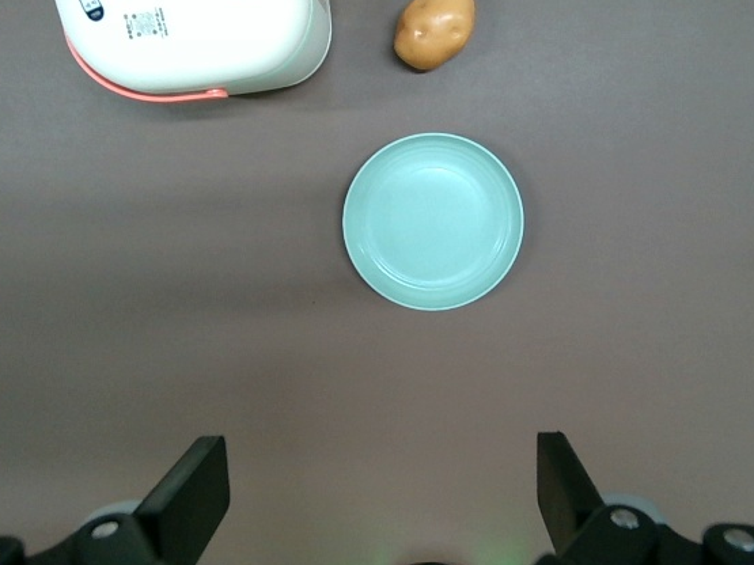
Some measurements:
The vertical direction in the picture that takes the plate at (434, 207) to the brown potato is up.
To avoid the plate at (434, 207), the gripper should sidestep left.
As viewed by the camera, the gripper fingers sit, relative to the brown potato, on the left.
